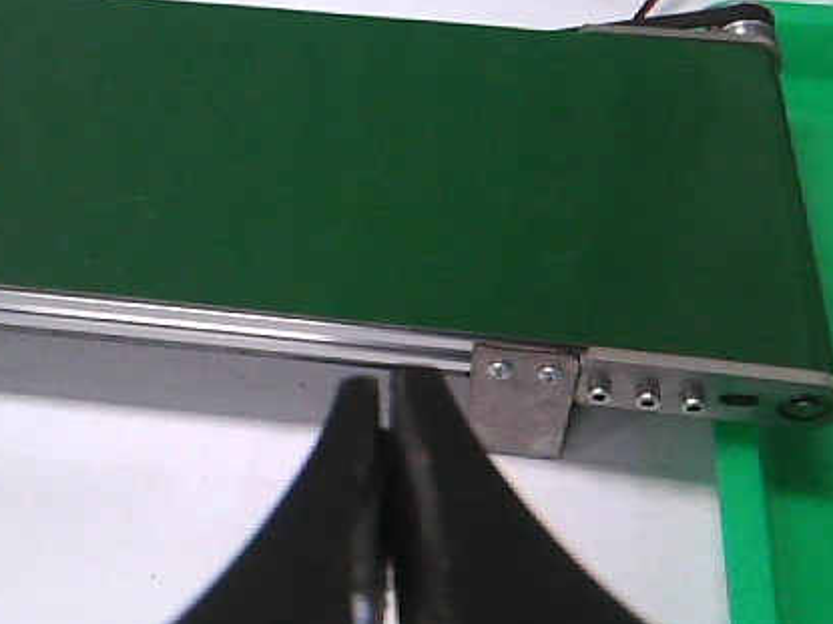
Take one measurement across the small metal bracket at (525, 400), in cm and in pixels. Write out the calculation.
True size ≈ 3.3 cm
Opposite edges: (469, 394), (570, 406)
Apparent size = √((570 − 469)² + (406 − 394)²) = 102 px
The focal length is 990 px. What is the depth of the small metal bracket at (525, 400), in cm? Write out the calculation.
Depth = focal length × true size ÷ apparent size = 990 × 3.3 ÷ 102 = 32.0 cm
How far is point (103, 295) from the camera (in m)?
0.315
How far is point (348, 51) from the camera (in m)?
0.388
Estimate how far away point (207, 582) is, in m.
0.325
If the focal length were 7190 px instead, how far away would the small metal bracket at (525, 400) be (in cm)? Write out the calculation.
Depth = focal length × true size ÷ apparent size = 7190 × 3.3 ÷ 102 = 232.6 cm
